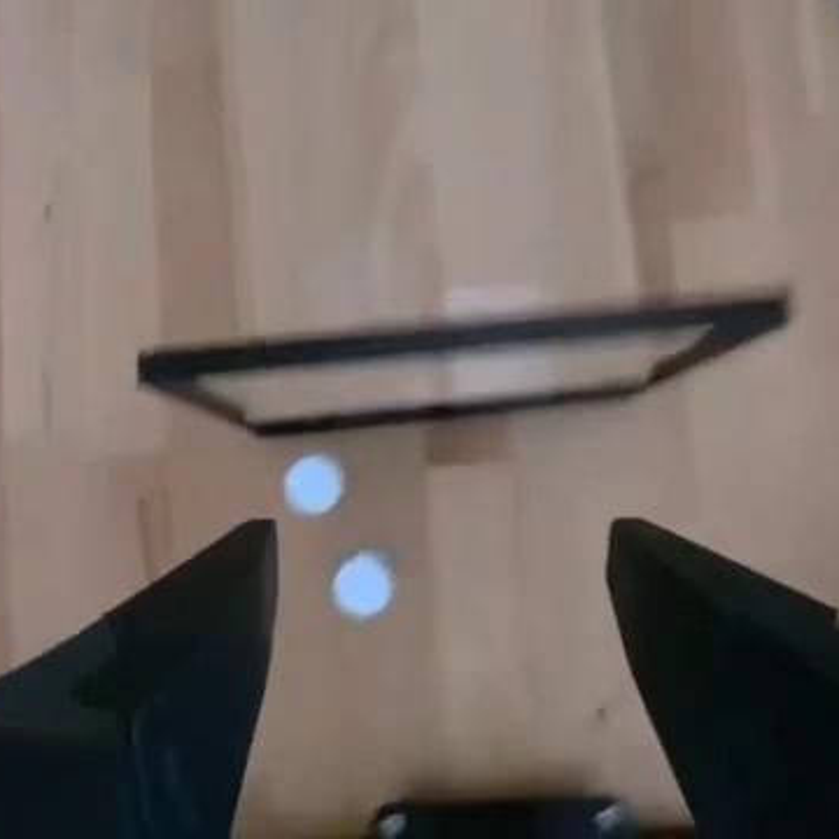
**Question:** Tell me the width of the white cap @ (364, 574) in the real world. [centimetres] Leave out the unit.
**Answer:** 2.7

